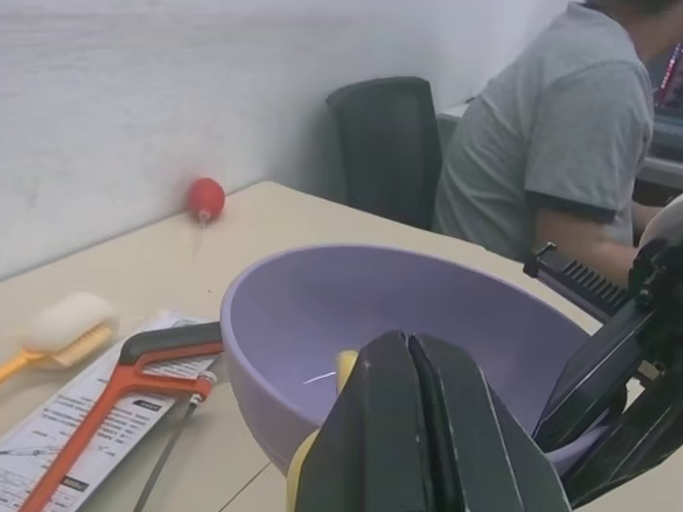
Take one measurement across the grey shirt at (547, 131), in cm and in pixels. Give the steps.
Actual span ~ 29.0 cm
Edges: (464, 116), (646, 150)
Apparent span = sqrt((646 - 464)**2 + (150 - 116)**2) = 185 px
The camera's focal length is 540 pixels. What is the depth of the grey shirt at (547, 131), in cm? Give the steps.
Distance from the camera = focal length * actual span / apparent span = 540 * 29.0 / 185 = 84.6 cm
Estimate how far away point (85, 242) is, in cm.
66.0
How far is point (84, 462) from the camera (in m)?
0.346
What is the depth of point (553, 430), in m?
0.147
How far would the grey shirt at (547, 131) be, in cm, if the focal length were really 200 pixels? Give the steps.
Distance from the camera = focal length * actual span / apparent span = 200 * 29.0 / 185 = 31.4 cm
